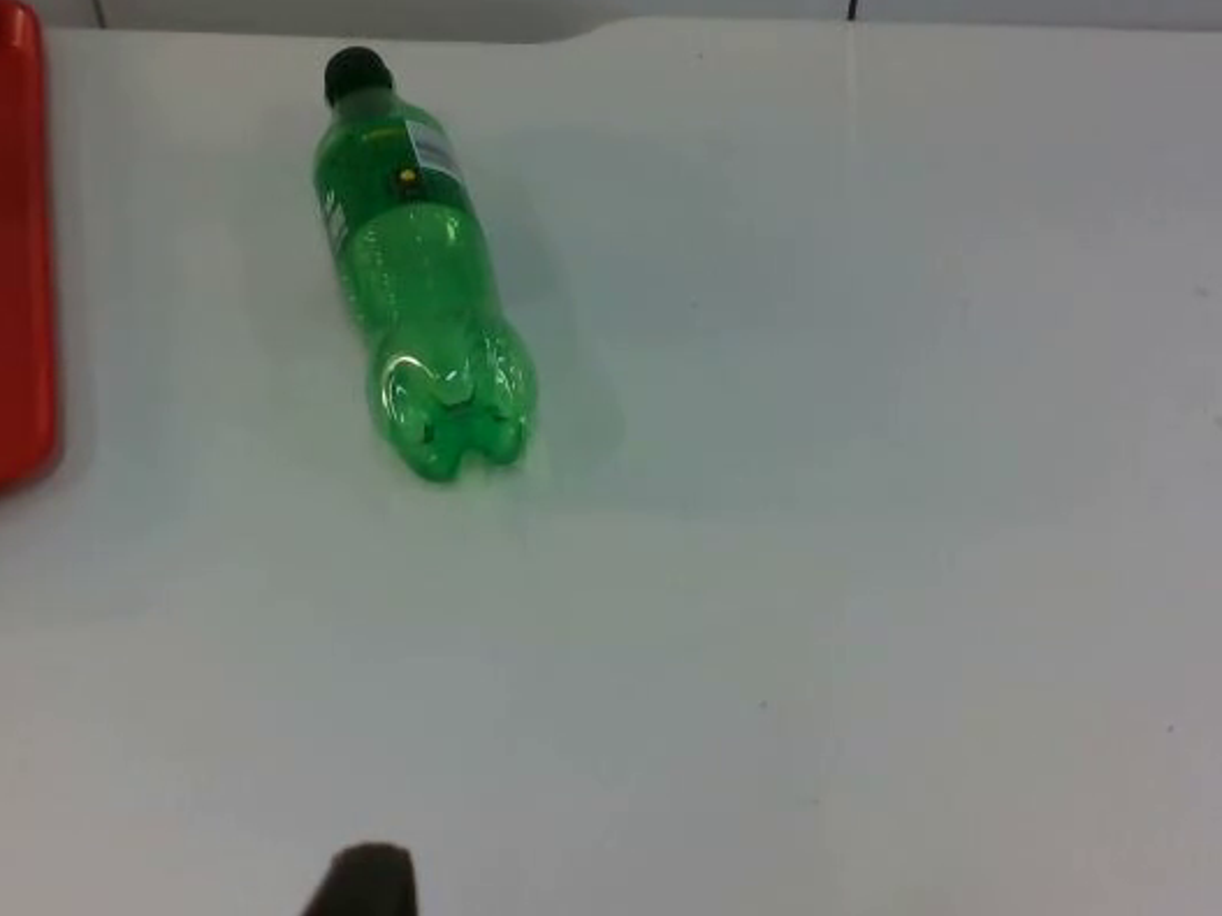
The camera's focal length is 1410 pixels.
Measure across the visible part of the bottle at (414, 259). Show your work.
Actual span: about 5.8 cm
Endpoints: (338, 279), (482, 242)
Span in pixels = sqrt((482 - 338)^2 + (279 - 242)^2) = 149 px
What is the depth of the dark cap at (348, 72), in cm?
62.4
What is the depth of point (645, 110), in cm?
66.7
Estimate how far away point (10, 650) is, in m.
0.48
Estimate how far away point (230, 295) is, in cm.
59.5
